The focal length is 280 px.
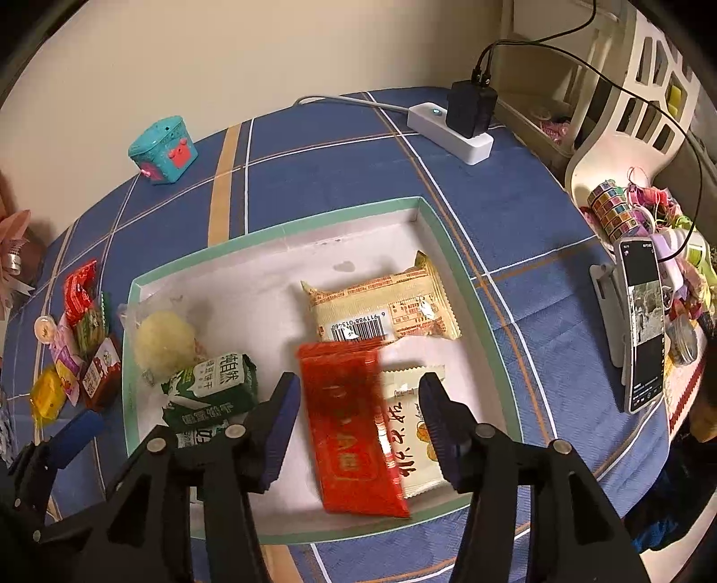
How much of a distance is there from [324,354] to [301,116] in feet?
1.199

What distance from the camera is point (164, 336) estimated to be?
17.2 centimetres

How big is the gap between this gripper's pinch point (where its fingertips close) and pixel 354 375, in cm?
3.5

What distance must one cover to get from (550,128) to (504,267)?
1.441ft

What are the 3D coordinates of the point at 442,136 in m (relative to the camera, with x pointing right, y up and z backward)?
(0.104, 0.208, -0.278)

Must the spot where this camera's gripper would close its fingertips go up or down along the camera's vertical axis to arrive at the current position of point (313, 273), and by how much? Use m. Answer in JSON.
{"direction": "up", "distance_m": 0.064}

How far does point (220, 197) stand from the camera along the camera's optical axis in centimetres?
27.3

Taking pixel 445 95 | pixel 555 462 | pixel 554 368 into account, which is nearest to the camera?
pixel 555 462

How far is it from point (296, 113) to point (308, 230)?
27.6 cm

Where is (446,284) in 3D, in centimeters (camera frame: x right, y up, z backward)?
(6.8, 1.8, -20.4)

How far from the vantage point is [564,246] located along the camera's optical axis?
225 millimetres

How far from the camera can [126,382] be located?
6.64 inches

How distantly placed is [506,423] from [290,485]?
15.4 cm

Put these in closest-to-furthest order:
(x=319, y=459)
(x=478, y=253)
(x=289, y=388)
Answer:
(x=289, y=388) < (x=319, y=459) < (x=478, y=253)

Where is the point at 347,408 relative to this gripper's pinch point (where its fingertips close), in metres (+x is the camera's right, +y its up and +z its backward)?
(-0.007, -0.025, -0.031)

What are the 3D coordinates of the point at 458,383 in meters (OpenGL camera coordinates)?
(0.071, -0.053, -0.180)

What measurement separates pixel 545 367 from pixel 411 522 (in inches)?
6.02

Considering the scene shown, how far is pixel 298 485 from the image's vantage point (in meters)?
0.160

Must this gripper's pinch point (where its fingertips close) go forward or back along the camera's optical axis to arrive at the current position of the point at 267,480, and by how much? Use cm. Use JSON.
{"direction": "back", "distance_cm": 6.3}

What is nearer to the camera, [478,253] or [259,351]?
[259,351]

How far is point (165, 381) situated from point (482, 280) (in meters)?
0.267

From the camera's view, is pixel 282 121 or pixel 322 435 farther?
pixel 282 121

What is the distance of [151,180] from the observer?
301 millimetres

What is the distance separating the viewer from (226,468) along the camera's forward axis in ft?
0.191

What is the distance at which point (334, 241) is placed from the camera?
235 mm

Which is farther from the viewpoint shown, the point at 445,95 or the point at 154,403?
the point at 445,95

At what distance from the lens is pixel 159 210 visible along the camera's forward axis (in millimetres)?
282
